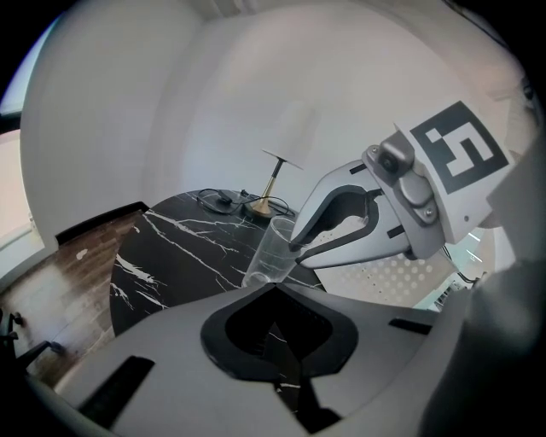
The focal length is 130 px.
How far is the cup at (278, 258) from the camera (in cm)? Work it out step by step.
Real size ≈ 4.8 cm
Endpoints: (258, 249), (294, 266)
Size in pixels = √((294 − 258)² + (266 − 249)²) = 40 px
Distance from the camera = focal length × real size / size in pixels = 130 × 4.8 / 40 = 15.6 cm
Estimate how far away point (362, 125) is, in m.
0.521
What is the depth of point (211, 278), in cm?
19.1
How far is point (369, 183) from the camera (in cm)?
9.7
